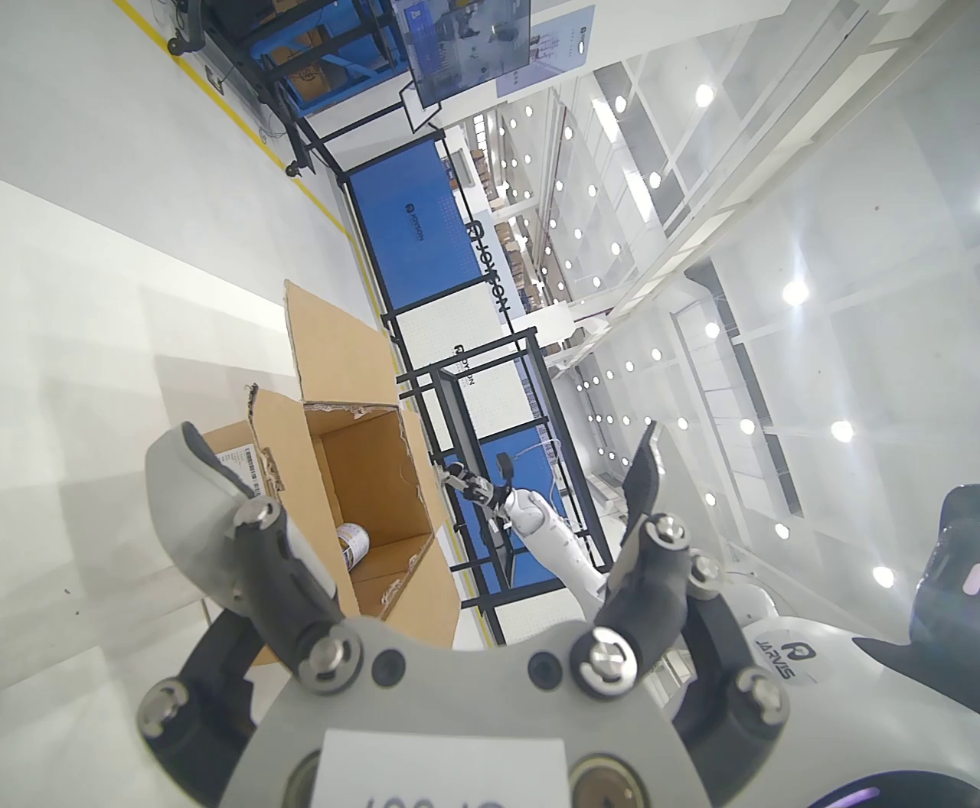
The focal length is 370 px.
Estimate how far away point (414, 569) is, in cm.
48.6
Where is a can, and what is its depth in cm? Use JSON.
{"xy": [354, 543], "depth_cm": 53.5}
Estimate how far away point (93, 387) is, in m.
0.306
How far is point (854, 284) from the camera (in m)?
3.244
